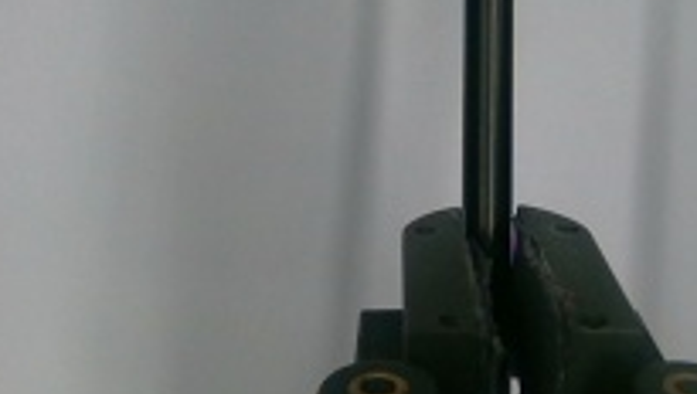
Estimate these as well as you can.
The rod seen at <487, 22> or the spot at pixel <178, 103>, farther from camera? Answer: The spot at pixel <178, 103>.
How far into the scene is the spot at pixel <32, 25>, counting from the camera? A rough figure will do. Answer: 24cm.
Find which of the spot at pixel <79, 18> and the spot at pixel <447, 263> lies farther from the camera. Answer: The spot at pixel <79, 18>.
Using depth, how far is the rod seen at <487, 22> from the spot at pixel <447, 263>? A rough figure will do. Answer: 3cm.
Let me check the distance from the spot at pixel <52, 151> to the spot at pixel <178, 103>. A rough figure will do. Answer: 4cm.
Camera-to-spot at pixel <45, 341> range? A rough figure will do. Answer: 22cm.
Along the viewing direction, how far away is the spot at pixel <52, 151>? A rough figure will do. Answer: 23cm.
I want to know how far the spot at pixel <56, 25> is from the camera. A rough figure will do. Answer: 24cm.
